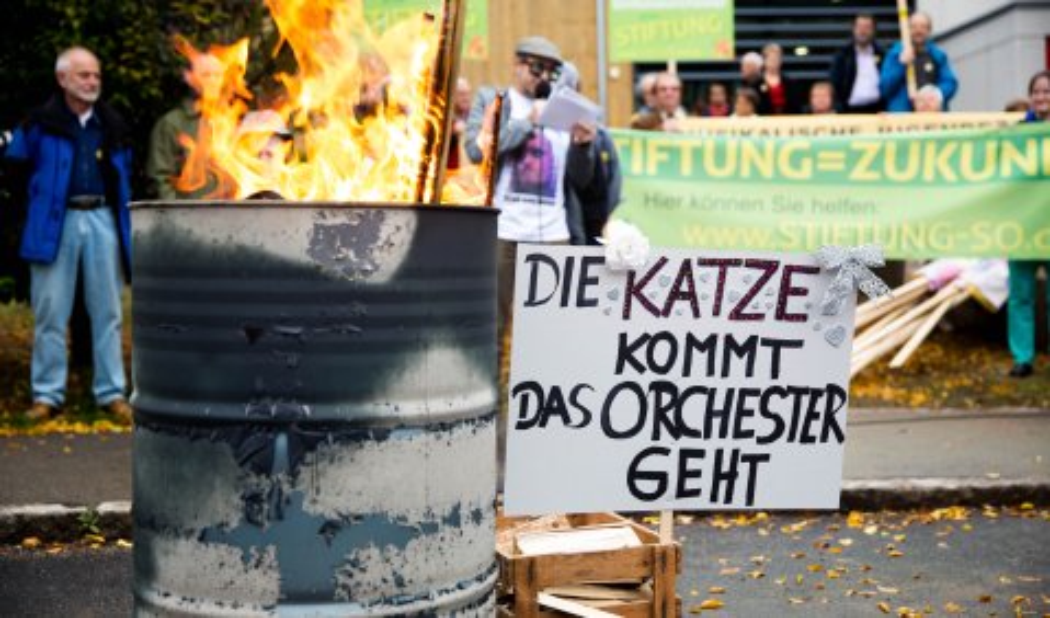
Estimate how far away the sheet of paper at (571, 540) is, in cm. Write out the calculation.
Edges: (516, 545), (638, 536)
Physical size ≈ 39.1 cm
Size in the image = √((638 − 516)² + (545 − 536)²) = 122 px
Focal length ≈ 1590 px
Depth = focal length × physical size ÷ size in the image = 1590 × 39.1 ÷ 122 = 509.6 cm
